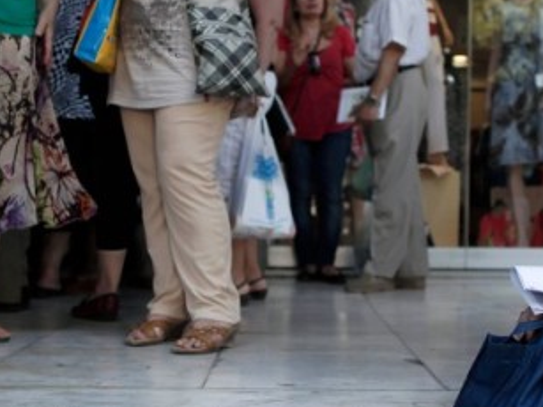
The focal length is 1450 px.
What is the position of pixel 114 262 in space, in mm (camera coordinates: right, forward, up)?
(-648, 5968, -244)

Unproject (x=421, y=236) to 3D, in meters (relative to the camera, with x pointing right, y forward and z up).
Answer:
(0.79, 7.67, -0.17)

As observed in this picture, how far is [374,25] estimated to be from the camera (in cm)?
759

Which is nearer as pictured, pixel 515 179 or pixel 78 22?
pixel 78 22

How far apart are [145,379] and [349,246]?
4788mm

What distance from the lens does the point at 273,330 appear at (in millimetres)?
5608

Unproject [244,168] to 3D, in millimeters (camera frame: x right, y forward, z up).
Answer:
(-122, 6654, 159)

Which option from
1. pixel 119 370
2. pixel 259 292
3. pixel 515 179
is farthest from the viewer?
pixel 515 179

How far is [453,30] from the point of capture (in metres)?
9.09

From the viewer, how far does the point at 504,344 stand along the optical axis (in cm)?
350

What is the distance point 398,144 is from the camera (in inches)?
299

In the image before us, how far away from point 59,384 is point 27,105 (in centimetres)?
124

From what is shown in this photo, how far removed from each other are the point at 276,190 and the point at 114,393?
297cm

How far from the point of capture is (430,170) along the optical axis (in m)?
8.98

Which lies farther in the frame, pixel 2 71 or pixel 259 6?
pixel 259 6

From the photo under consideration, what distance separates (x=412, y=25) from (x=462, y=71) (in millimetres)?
1690

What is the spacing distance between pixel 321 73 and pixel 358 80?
0.82 feet

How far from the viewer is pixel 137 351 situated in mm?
4817

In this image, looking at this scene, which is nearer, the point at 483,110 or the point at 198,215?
the point at 198,215

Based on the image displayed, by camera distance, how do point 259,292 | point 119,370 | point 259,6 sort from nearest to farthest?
point 119,370
point 259,6
point 259,292

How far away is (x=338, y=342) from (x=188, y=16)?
1284 millimetres

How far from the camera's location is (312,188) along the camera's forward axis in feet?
27.2

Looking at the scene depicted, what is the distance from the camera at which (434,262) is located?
28.9 ft
